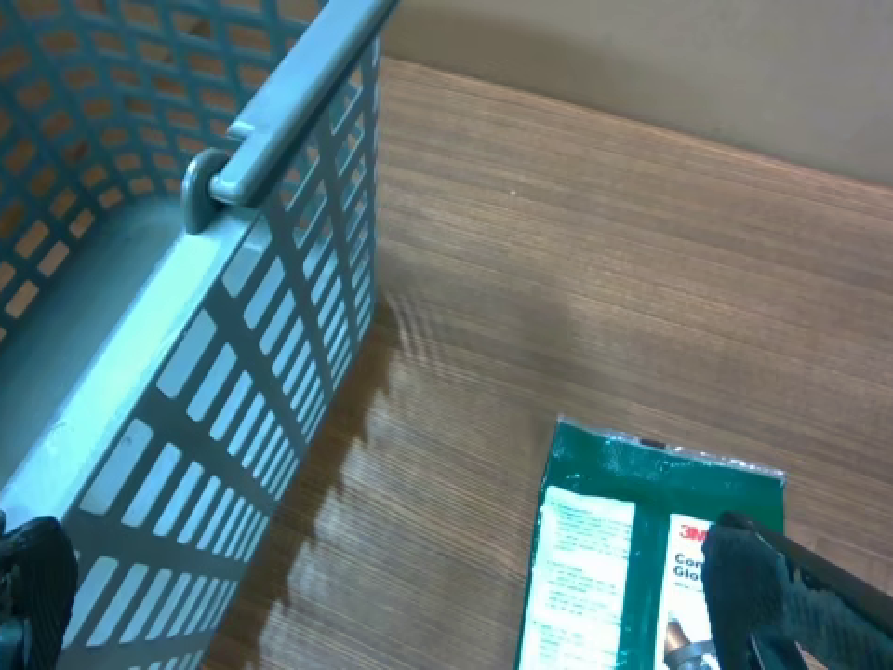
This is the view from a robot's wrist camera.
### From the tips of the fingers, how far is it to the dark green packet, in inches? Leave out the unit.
12.4

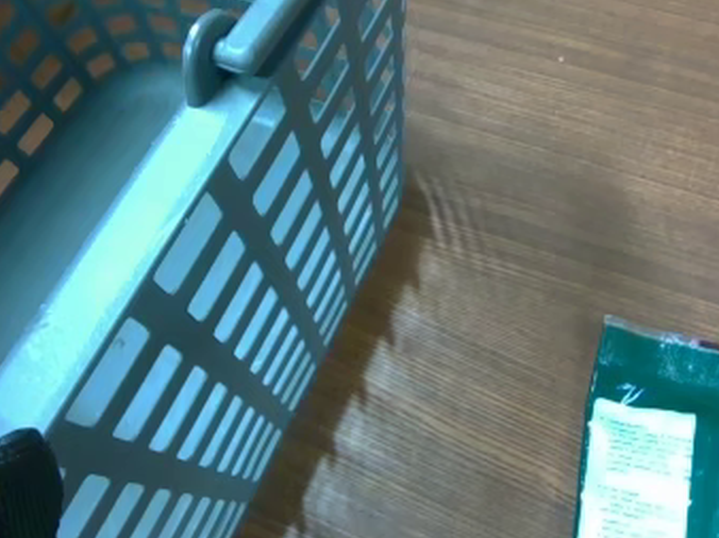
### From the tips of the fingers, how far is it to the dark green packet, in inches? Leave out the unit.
12.4

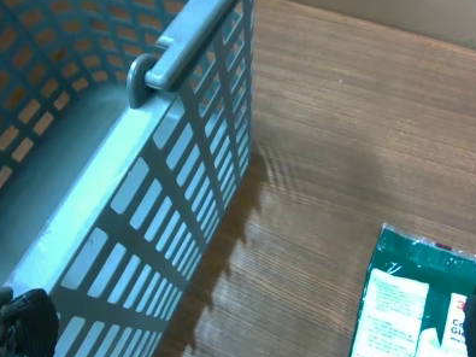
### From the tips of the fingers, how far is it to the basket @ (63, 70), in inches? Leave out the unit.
17.1

